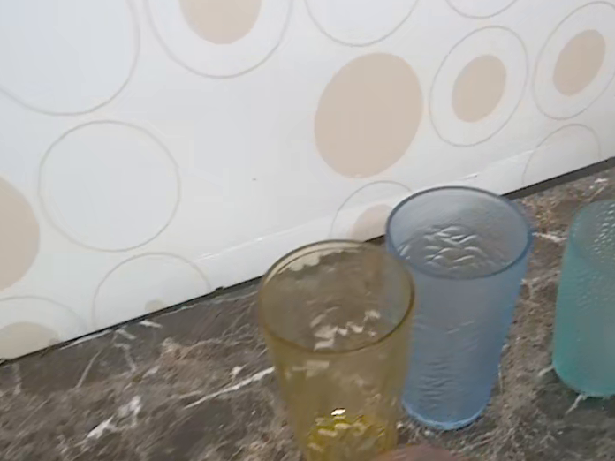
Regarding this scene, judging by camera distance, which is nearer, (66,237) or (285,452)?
(285,452)

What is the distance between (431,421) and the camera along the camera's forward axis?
0.393 m

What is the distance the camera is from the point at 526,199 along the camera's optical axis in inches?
23.20

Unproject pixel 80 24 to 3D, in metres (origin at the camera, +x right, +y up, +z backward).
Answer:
(-0.146, 0.122, -0.431)

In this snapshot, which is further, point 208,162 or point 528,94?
point 528,94

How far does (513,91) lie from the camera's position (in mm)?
581

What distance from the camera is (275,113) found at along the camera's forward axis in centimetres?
51.0

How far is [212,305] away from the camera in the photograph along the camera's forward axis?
519 millimetres

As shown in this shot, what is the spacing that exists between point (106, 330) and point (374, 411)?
0.926ft

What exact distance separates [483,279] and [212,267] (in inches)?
12.10

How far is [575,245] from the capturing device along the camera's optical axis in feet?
1.172

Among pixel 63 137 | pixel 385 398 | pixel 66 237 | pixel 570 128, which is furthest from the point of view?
pixel 570 128

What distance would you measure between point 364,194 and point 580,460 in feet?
0.992

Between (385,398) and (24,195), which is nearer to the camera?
(385,398)

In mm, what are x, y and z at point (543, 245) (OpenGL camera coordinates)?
(219, -15, -534)

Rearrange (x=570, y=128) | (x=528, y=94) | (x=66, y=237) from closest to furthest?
(x=66, y=237) → (x=528, y=94) → (x=570, y=128)

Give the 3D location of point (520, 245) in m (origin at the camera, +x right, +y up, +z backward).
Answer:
(0.121, -0.009, -0.329)

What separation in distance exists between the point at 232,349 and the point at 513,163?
35.0 cm

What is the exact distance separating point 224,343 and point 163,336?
2.07 inches

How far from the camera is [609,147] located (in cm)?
66.1

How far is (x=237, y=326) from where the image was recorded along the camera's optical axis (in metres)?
0.496

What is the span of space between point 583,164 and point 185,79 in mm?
442

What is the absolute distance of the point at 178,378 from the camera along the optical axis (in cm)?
46.0
